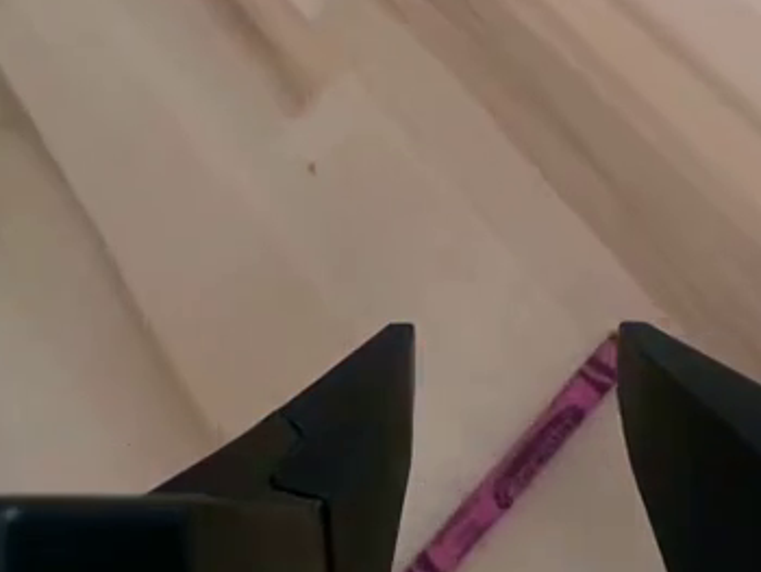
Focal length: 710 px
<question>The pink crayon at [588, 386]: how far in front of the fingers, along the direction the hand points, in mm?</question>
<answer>52 mm in the pointing direction.</answer>
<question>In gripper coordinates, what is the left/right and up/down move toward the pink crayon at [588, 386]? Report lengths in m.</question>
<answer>Move 0.022 m right and 0.041 m down.</answer>
